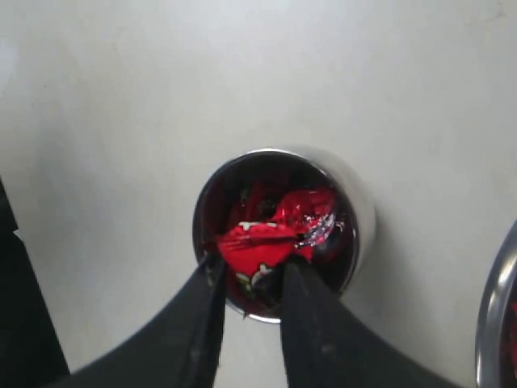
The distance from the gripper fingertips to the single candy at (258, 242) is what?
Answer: About 1.2cm from the single candy at (258, 242).
